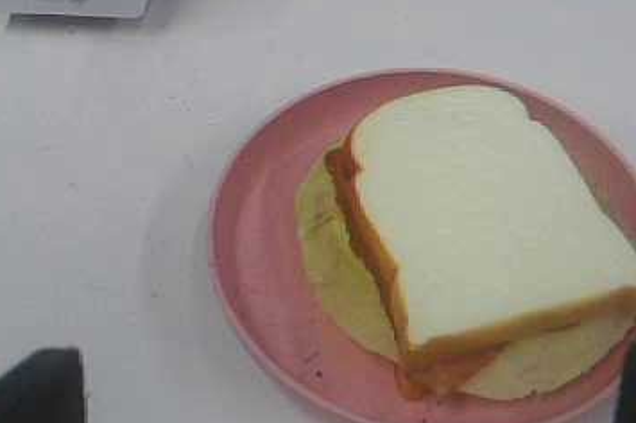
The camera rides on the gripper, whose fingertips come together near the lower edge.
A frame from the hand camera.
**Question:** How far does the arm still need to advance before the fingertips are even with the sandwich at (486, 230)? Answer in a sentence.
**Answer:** The fingertips would come level with the sandwich at (486, 230) after a forward move of 0.239 m.

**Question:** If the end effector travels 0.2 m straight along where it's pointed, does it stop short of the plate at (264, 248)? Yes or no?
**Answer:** yes

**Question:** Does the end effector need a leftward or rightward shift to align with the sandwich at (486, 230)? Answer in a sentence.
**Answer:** To grasp the sandwich at (486, 230), the jaws have to slide right.

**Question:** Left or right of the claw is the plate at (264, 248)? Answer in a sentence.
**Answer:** The side of the gripper that the plate at (264, 248) is on is the left.

